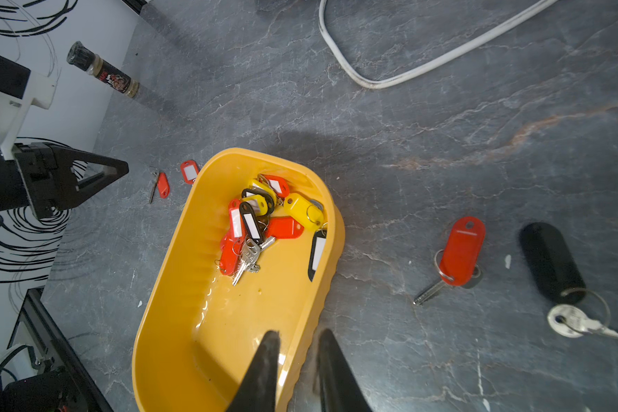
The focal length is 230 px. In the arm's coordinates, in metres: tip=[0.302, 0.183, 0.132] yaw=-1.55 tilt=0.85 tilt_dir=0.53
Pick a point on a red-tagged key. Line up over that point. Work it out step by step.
Red-tagged key: at (285, 228)
Spot straight below the gripper: (369, 299)
Offset right in the picture ≈ -0.083 m
Offset up in the picture ≈ 0.062 m
Picture right, in the arm's axes = (cos(yaw), sin(yaw)) = (cos(-1.55), sin(-1.55)) = (0.021, -1.000)
Picture up, in the arm's axes = (-sin(yaw), cos(yaw)) = (1.000, 0.021)
Move = offset right × picture right + offset up × picture up = -0.083 × (0.021, -1.000) + 0.062 × (1.000, 0.021) = (0.060, 0.084) m
New position = tip + move = (0.302, 0.183) + (0.060, 0.084) = (0.362, 0.267) m
Distance to move = √(0.060² + 0.084²) = 0.103 m
Lined up to begin with (within 0.02 m)? 0.103 ≥ 0.02, so no
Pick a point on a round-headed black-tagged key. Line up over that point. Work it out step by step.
Round-headed black-tagged key: at (552, 264)
Spot straight below the gripper: (369, 299)
Offset right in the picture ≈ 0.117 m
Offset up in the picture ≈ 0.028 m
Picture right, in the arm's axes = (cos(yaw), sin(yaw)) = (cos(-1.55), sin(-1.55)) = (0.021, -1.000)
Picture up, in the arm's axes = (-sin(yaw), cos(yaw)) = (1.000, 0.021)
Move = offset right × picture right + offset up × picture up = 0.117 × (0.021, -1.000) + 0.028 × (1.000, 0.021) = (0.030, -0.116) m
New position = tip + move = (0.302, 0.183) + (0.030, -0.116) = (0.332, 0.067) m
Distance to move = √(0.030² + (-0.116)²) = 0.120 m
Lined up to begin with (within 0.02 m)? 0.120 ≥ 0.02, so no
